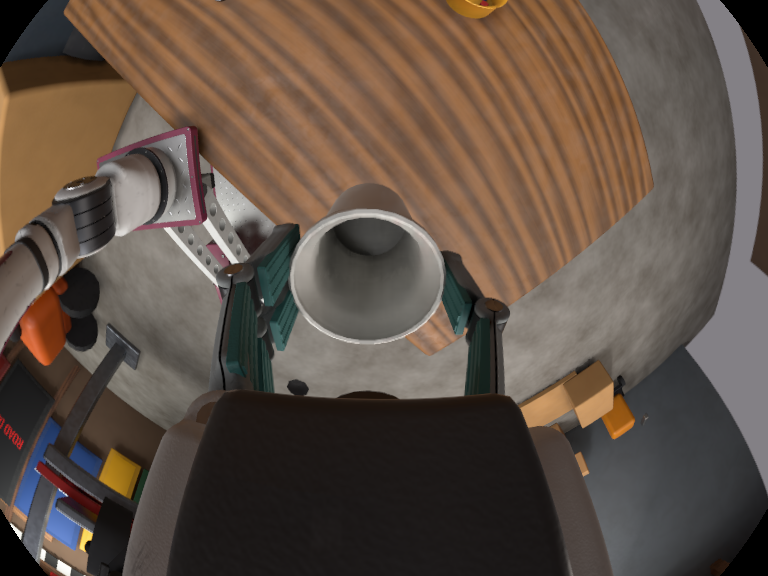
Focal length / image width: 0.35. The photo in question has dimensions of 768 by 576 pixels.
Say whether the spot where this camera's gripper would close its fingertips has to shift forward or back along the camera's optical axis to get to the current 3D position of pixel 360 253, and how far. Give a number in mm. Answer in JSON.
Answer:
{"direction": "forward", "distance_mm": 82}

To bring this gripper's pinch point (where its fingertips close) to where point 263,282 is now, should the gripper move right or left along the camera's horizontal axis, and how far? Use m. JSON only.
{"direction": "left", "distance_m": 0.038}

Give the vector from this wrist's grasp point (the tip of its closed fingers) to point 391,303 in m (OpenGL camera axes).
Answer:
(0.012, -0.015, -0.027)

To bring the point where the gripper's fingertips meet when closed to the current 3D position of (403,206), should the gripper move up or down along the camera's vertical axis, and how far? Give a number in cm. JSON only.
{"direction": "up", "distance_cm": 4.5}

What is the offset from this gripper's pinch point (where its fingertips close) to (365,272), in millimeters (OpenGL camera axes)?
(-6, 6, -62)

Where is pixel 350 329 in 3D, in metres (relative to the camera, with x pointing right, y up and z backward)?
(-0.019, -0.023, -0.148)

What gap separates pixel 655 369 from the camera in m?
2.76

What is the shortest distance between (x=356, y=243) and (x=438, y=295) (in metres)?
0.10

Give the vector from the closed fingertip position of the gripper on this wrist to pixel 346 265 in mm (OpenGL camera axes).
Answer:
(-19, 11, -60)

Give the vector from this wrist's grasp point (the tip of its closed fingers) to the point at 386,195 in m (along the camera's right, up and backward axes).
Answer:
(0.009, 0.051, -0.026)

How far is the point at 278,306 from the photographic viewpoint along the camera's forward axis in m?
0.11

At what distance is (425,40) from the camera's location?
1.065 feet

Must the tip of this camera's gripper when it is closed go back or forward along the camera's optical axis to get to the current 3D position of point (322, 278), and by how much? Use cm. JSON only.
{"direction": "forward", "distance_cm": 2.3}

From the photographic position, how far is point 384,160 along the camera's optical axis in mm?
456

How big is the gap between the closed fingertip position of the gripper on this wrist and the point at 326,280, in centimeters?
3.8

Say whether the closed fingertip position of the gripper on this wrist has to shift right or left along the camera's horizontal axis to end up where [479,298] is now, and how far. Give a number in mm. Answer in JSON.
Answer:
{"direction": "right", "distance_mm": 48}

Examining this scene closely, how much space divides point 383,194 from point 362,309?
0.235 ft

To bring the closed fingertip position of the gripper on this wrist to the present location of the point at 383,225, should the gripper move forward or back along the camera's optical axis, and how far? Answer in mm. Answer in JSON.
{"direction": "forward", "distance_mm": 70}

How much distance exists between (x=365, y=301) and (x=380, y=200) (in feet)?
0.20

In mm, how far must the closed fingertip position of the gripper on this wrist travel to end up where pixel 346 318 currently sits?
32
